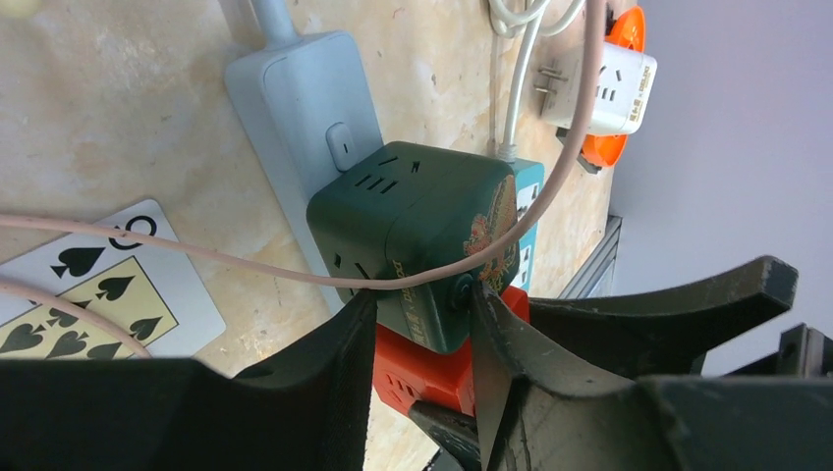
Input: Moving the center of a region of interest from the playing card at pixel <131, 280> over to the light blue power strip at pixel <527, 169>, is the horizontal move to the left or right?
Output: Right
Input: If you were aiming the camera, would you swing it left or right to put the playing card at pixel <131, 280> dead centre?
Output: Left
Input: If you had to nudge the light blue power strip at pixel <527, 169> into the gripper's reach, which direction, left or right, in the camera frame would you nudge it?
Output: Left
